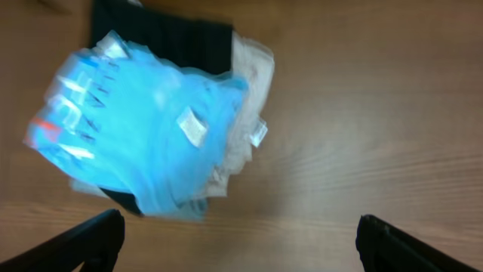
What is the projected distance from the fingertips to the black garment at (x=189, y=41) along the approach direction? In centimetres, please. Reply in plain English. Ignoring sideways offset, the black garment at (x=189, y=41) is ahead of the fingertips along the tool axis by 29.6 centimetres.
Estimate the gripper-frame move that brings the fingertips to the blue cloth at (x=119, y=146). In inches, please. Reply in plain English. Using the gripper's own axes, the move from the fingertips to the blue cloth at (x=119, y=146) is 5.5 inches left, 2.3 inches down and 6.8 inches forward.
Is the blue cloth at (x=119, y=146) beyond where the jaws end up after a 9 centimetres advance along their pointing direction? yes
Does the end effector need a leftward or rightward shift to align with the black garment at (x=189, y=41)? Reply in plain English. To bring the tool in line with the black garment at (x=189, y=41), nudge it left.
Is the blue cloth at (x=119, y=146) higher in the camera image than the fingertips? Yes.
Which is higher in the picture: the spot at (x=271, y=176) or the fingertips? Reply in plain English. In the picture, the spot at (x=271, y=176) appears higher than the fingertips.
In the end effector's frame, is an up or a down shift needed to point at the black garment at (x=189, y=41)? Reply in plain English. To aim directly at the black garment at (x=189, y=41), the end effector must shift, in its own frame, up.
